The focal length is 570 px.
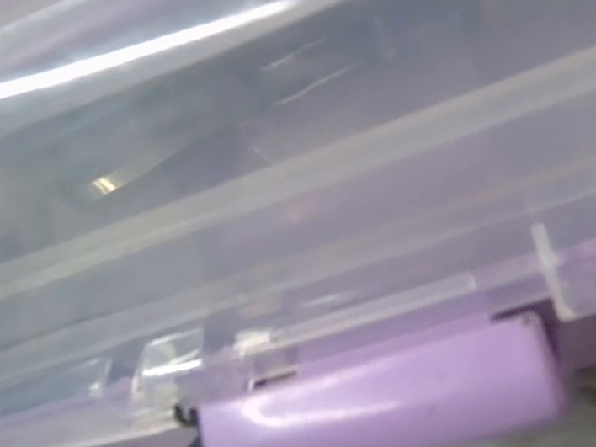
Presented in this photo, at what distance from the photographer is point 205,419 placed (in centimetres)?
7.6

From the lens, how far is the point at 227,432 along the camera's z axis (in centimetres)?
7.4

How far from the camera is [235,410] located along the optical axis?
0.073 m

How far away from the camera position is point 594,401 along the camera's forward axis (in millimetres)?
132

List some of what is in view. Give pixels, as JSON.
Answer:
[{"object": "latch", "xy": [379, 404]}]
